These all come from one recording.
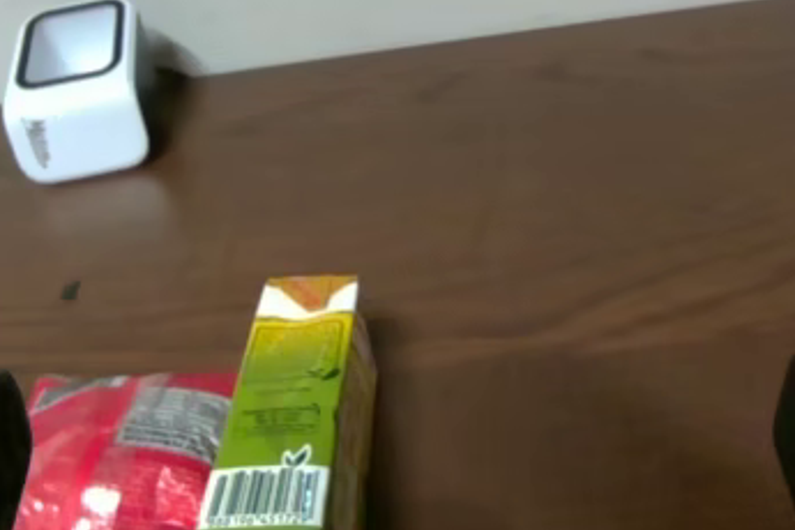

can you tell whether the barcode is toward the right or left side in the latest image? Left.
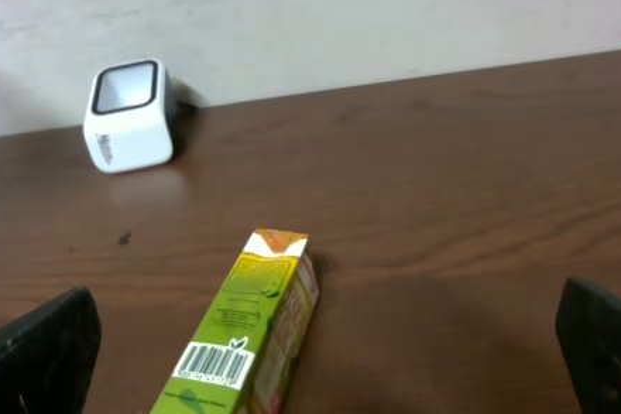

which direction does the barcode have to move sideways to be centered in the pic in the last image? Right.
